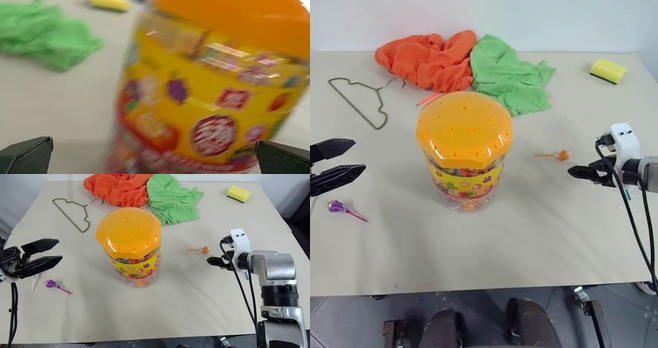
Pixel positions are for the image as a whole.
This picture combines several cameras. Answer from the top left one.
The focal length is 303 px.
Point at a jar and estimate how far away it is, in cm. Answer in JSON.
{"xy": [220, 82], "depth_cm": 17.9}
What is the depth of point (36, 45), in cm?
44.8
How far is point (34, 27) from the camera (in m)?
0.460
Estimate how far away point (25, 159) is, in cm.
8.0
